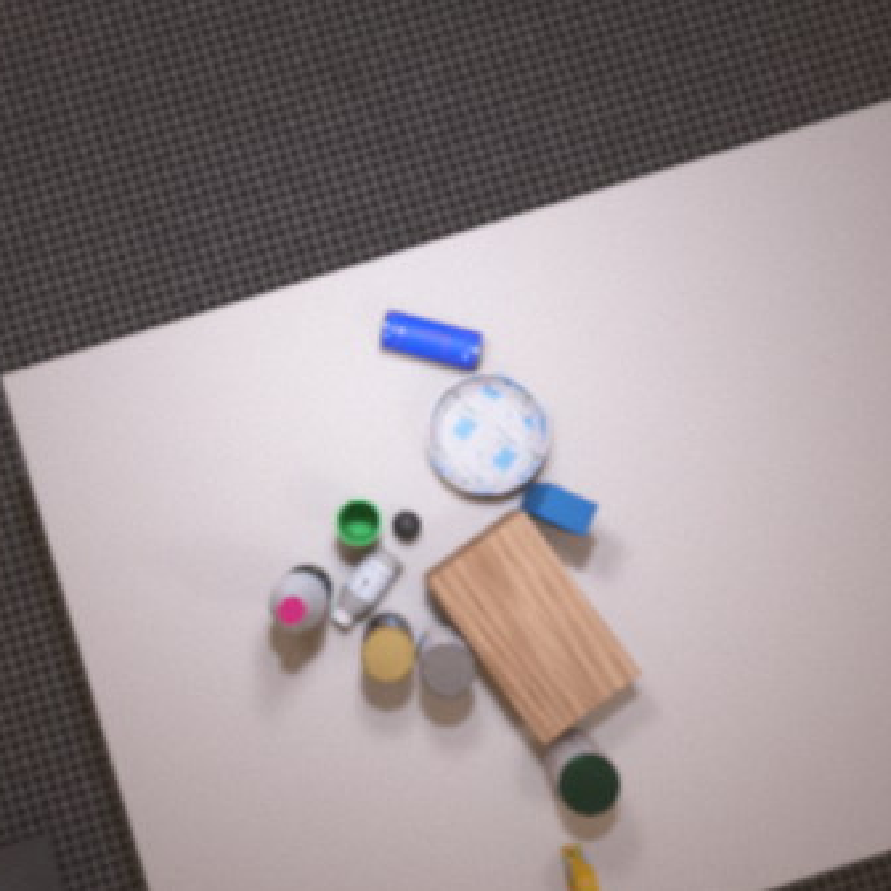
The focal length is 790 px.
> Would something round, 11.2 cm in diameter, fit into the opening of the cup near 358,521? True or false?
false
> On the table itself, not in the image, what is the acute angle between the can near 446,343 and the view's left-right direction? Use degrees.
about 14 degrees
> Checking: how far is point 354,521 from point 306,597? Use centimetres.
about 18.3 cm
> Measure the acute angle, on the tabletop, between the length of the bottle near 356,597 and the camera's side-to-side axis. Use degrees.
about 53 degrees
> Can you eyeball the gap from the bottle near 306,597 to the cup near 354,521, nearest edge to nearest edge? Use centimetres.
about 5.5 cm
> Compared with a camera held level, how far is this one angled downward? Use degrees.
about 85 degrees
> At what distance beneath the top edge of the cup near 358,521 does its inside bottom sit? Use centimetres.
about 8.9 cm
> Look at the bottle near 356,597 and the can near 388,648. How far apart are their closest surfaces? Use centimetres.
about 1.1 cm
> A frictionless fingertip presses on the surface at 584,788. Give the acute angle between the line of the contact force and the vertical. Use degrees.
about 0 degrees
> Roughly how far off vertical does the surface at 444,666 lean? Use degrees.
about 90 degrees
